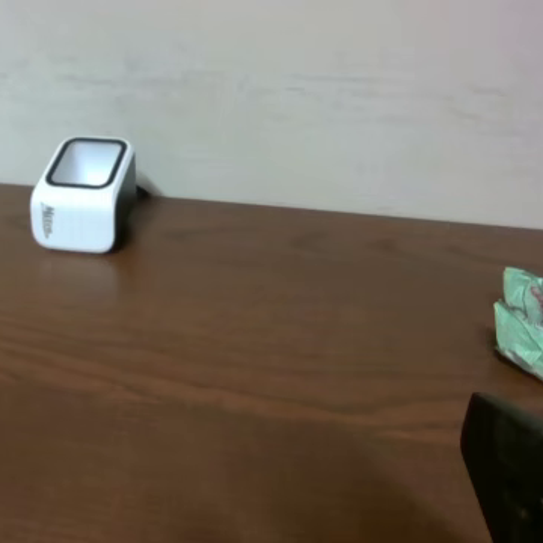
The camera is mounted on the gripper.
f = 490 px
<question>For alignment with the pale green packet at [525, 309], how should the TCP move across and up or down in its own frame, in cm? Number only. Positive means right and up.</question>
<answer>[24.7, -11.3]</answer>
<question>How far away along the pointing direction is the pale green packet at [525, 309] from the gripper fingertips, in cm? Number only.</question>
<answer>25.9</answer>
